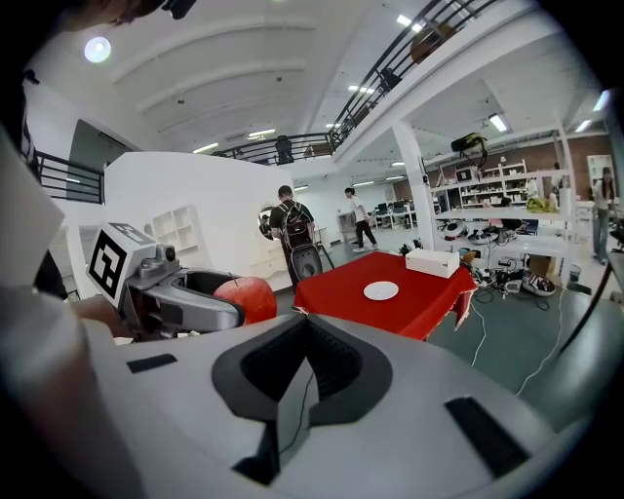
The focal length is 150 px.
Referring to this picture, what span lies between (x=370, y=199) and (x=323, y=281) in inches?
253.81

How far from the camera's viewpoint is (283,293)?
8.315 ft

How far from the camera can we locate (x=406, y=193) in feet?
19.602

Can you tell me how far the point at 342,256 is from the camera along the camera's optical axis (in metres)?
3.814

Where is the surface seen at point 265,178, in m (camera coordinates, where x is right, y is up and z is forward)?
(-0.775, 1.134, 2.333)

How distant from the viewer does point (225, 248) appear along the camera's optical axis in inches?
87.87

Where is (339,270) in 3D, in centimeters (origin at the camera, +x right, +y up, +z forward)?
(19.9, -17.6, 100.6)

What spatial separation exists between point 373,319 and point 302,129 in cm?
778.4

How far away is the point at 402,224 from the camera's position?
6257 millimetres

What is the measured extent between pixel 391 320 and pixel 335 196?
5386 millimetres

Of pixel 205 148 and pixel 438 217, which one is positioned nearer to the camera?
pixel 438 217

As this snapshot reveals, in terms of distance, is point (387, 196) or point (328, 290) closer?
point (328, 290)

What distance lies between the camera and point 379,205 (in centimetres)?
640.8

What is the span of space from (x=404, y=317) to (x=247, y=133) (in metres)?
8.098

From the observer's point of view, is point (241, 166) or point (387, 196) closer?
point (241, 166)

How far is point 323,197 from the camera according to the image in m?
5.240

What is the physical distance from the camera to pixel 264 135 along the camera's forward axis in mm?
5816

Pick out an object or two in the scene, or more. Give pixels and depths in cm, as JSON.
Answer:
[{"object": "white plate", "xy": [380, 291], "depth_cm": 61.3}, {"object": "apple", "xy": [246, 297], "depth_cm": 14.3}]
